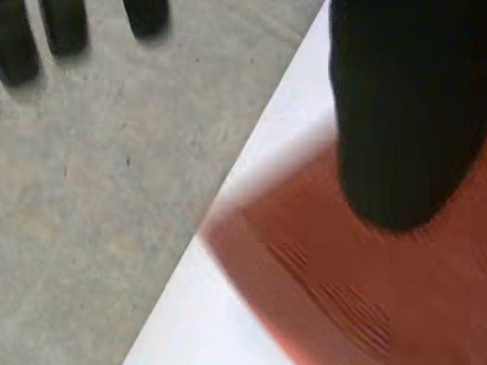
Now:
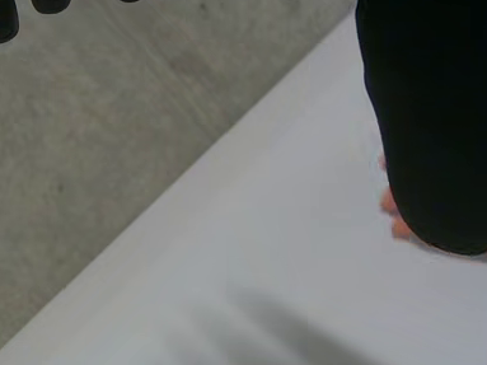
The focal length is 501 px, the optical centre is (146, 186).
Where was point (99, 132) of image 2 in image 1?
[153, 80]
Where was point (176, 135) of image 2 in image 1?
[246, 54]
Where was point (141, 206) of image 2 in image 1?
[231, 154]
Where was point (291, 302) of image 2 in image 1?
out of view
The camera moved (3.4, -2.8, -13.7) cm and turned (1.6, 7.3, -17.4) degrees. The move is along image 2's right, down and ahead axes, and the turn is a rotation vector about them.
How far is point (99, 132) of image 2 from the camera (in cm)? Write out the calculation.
Same point in image 1: (153, 80)
Lens distortion: small
With the camera's turn undone = (153, 80) rotated by (-1.6, -7.3, 17.4) degrees = (119, 91)
Shift in y = 91 − 132 = -41 px
Pixels from centre = 91 − 186 = -95 px
Depth = (focal length × move down − pixels from centre × move ahead) ÷ shift = (501 × (-2.8) − (-95) × (-13.7)) ÷ (-41) = (-1402.8 − 1301.5) ÷ (-41) = -2704.3 ÷ (-41) = 66.0 cm
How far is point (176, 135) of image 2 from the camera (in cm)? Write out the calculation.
Same point in image 1: (246, 54)
Lens distortion: small
With the camera's turn undone = (246, 54) rotated by (-1.6, -7.3, 17.4) degrees = (213, 97)
Shift in y = 97 − 135 = -38 px
Pixels from centre = 97 − 186 = -89 px
Depth = (focal length × move down − pixels from centre × move ahead) ÷ shift = (501 × (-2.8) − (-89) × (-13.7)) ÷ (-38) = (-1402.8 − 1219.3) ÷ (-38) = -2622.1 ÷ (-38) = 69.0 cm
